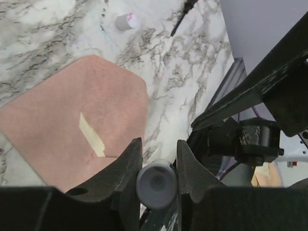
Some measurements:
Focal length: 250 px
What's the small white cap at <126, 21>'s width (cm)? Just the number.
2.0
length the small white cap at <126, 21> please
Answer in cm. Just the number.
3.0
